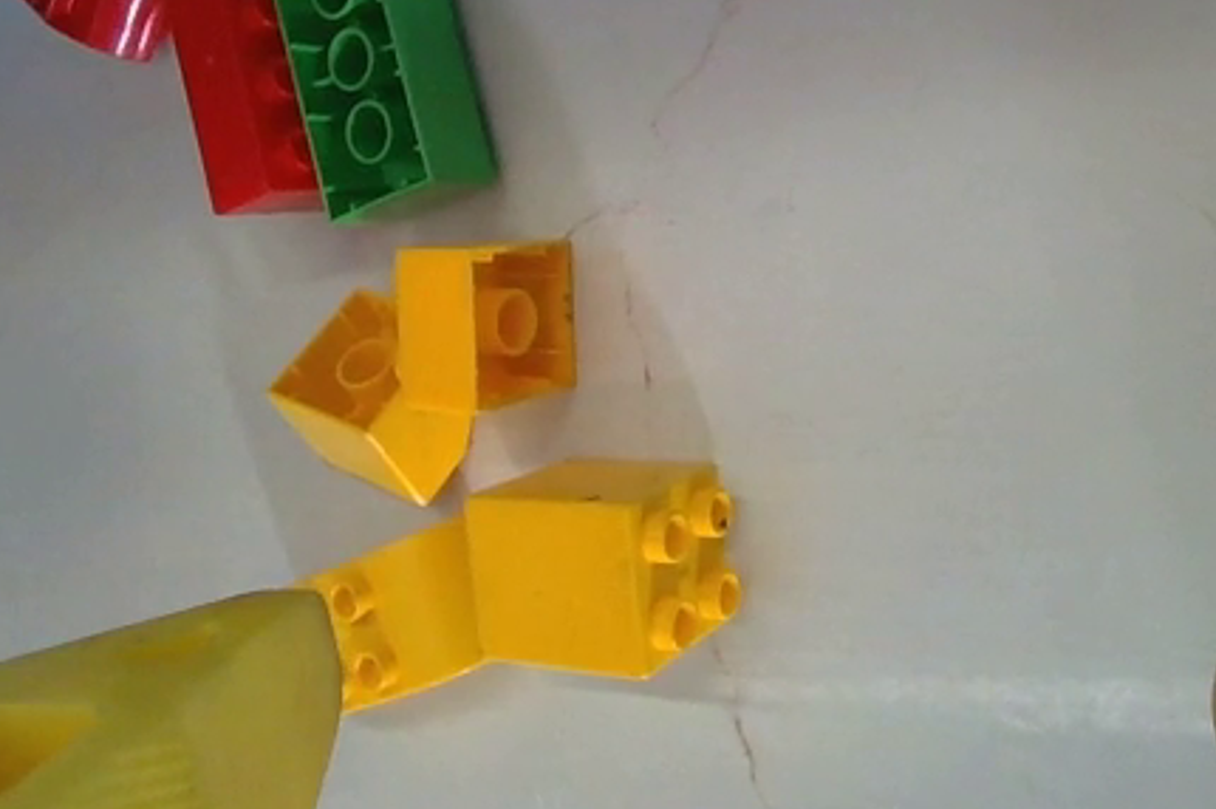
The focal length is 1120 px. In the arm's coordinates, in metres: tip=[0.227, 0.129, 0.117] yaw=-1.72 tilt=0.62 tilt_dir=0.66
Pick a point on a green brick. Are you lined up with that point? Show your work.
Green brick: pixel (383, 69)
Where the gripper would land, going straight down: (1063, 419)
Offset right in the image ≈ -0.136 m
Offset up in the image ≈ 0.063 m
Image right, in the arm's axes = (cos(yaw), sin(yaw)) = (cos(-1.72), sin(-1.72)) = (-0.149, -0.989)
Image up, in the arm's axes = (-sin(yaw), cos(yaw)) = (0.989, -0.149)
Move = offset right · image right + offset up · image up = -0.136 · (-0.149, -0.989) + 0.063 · (0.989, -0.149) = (0.083, 0.125) m
New position = tip + move = (0.227, 0.129) + (0.083, 0.125) = (0.310, 0.254) m
Length of the move = √(0.083² + 0.125²) = 0.150 m
Lined up (within 0.02 m)? 0.150 ≥ 0.02, so no
